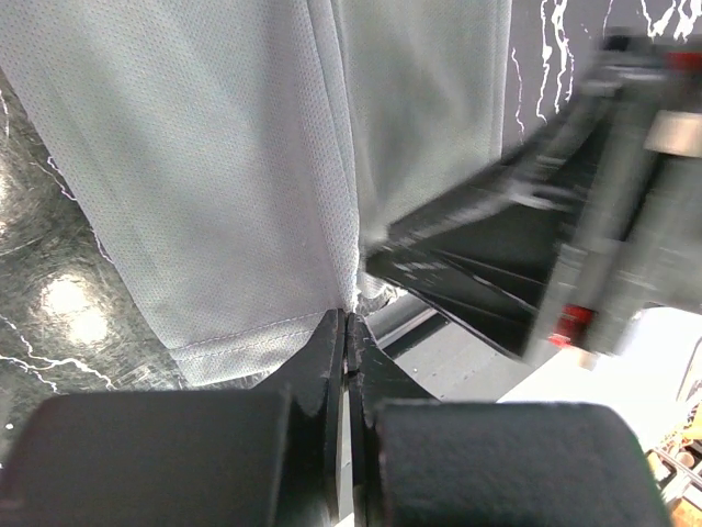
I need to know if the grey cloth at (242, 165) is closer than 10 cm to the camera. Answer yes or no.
no

